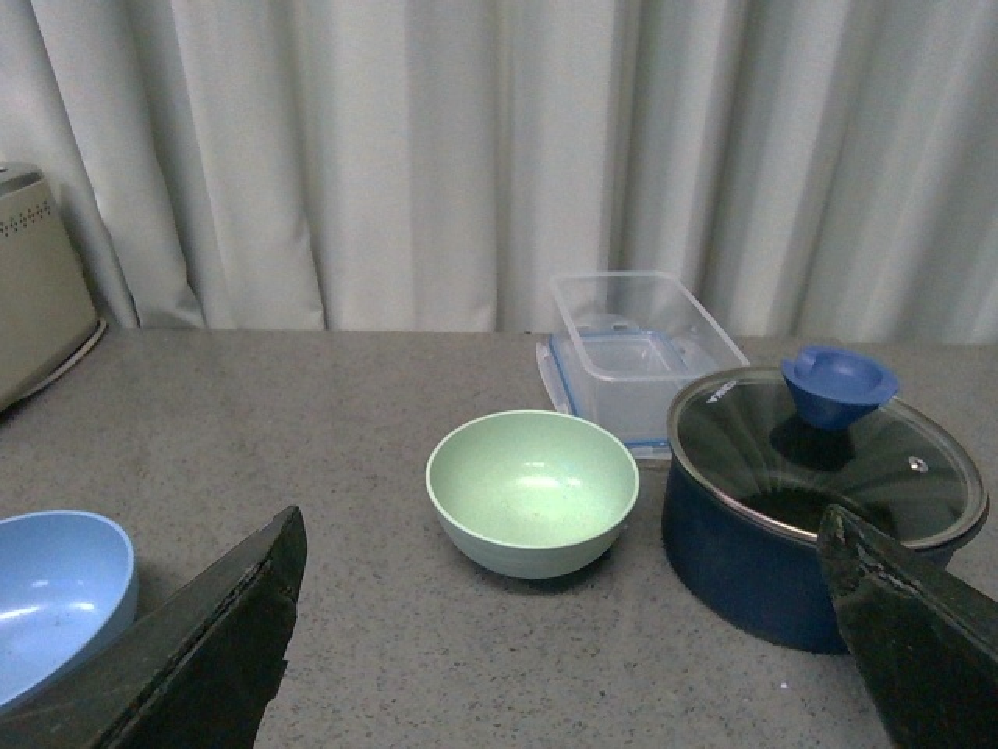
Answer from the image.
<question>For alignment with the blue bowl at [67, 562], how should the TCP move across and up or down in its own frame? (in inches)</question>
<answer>left by 10.8 in, down by 8.5 in</answer>
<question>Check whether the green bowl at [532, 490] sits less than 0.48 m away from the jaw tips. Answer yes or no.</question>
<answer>yes</answer>
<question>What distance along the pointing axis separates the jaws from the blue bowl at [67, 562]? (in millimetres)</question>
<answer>about 196 mm</answer>
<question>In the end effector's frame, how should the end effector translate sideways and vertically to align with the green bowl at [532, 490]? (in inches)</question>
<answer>right by 0.6 in, down by 9.0 in</answer>
